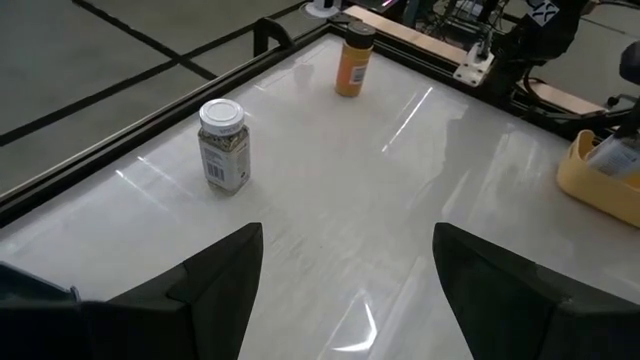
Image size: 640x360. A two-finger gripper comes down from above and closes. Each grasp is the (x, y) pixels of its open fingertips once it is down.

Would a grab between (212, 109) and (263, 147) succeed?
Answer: Yes

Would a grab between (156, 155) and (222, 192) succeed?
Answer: No

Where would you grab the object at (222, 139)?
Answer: [[196, 157], [248, 115]]

